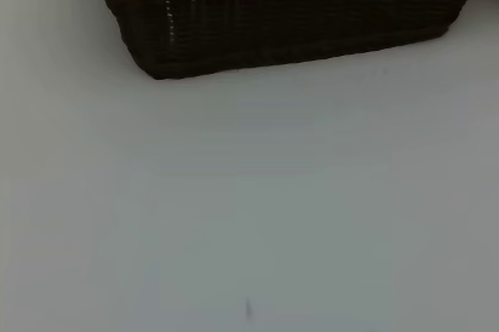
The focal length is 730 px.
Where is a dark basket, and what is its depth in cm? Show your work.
Location: (277, 5)
Endpoints: (114, 13), (458, 13)
Apparent span = 458 - 114 = 344 px
Real span: about 24.8 cm
Distance = focal length * real span / apparent span = 730 * 24.8 / 344 = 52.6 cm
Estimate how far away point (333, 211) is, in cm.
47.1
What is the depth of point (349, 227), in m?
0.463
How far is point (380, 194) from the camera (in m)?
0.481
